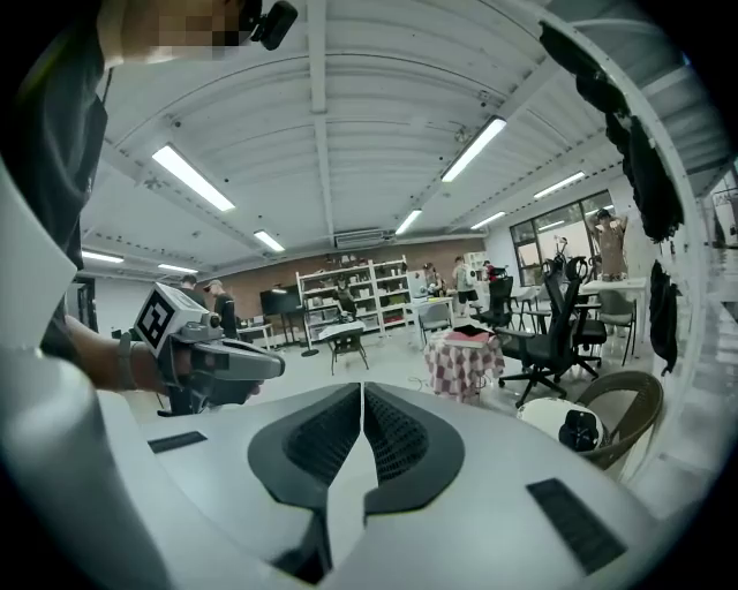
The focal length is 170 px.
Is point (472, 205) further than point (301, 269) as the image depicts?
No

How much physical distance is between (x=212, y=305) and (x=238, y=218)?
5.487ft

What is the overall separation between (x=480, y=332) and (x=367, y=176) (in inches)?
103.44

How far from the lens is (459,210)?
3996 millimetres

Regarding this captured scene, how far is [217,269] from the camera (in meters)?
4.55

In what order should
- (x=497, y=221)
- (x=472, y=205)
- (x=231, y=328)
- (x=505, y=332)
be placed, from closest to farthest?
(x=505, y=332), (x=231, y=328), (x=472, y=205), (x=497, y=221)

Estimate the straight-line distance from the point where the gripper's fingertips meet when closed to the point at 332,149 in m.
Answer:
2.51

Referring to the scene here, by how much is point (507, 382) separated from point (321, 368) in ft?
8.77

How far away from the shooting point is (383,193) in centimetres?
294.0

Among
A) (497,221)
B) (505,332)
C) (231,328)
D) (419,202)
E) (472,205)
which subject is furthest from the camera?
(497,221)

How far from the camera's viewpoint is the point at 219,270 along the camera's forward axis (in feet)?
14.96

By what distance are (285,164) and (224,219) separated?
5.694 ft

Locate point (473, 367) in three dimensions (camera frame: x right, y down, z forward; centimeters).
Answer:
(70.8, 45.4, 102.0)

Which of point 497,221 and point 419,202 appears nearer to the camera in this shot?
point 419,202

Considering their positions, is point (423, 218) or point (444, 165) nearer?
point (444, 165)

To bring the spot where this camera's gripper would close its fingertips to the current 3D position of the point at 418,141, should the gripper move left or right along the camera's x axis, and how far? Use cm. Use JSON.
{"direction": "right", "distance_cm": 65.9}

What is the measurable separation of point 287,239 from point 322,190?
2.07m

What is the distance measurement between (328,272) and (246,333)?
2890 millimetres

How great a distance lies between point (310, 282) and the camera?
4.60 metres

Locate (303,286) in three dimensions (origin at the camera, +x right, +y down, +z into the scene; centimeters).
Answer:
(-169.2, -33.6, 455.4)

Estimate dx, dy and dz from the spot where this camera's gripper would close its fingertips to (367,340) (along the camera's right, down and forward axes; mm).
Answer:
(17, 958, 4071)

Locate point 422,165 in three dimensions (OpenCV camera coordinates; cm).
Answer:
(85.8, -205.9, 225.2)

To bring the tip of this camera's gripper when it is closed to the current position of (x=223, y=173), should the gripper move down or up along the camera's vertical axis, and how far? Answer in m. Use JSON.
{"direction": "up", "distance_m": 1.621}

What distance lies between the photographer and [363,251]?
4916mm

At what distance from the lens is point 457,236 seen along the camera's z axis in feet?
16.06

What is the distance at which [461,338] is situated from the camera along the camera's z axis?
1.11m

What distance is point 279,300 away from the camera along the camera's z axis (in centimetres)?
454.4
